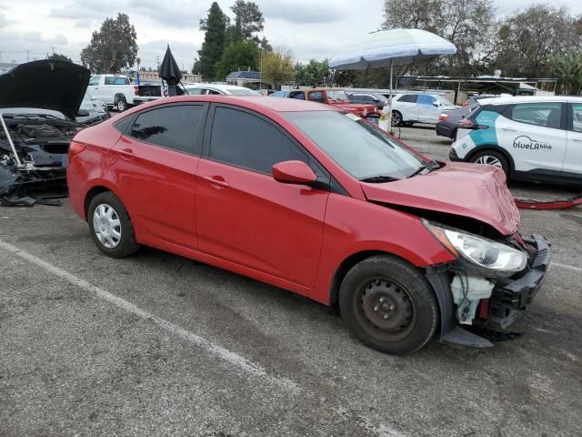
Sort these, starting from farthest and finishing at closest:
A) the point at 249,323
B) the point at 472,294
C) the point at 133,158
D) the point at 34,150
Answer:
the point at 34,150 > the point at 133,158 > the point at 249,323 > the point at 472,294

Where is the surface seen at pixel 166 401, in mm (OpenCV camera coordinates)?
(-667, 980, 2549)

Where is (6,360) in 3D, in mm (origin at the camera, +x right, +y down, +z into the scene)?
(-1718, 860, 2867)

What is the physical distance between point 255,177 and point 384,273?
1161 mm

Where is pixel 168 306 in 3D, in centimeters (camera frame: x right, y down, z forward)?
(-94, 67, 364)

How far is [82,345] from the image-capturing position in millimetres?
3055

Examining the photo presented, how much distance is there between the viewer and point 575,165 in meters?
7.43

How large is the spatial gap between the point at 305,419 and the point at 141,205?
7.92 ft

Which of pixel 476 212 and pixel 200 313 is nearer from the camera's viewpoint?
pixel 476 212

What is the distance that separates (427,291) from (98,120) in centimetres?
818

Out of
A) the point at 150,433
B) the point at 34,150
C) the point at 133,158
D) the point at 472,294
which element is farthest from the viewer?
the point at 34,150

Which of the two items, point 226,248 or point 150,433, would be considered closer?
point 150,433

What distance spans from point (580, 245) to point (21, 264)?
19.1ft

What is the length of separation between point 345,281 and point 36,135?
5.56 meters

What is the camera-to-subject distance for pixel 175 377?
2.75m

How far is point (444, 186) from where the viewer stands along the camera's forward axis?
10.5 feet

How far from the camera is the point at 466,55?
52031mm

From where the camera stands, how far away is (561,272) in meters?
4.50

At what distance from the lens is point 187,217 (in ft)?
12.4

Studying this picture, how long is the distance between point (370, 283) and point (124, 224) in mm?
2412

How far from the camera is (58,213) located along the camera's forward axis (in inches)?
241

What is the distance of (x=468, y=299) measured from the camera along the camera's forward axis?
278 centimetres

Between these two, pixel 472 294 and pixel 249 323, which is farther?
pixel 249 323
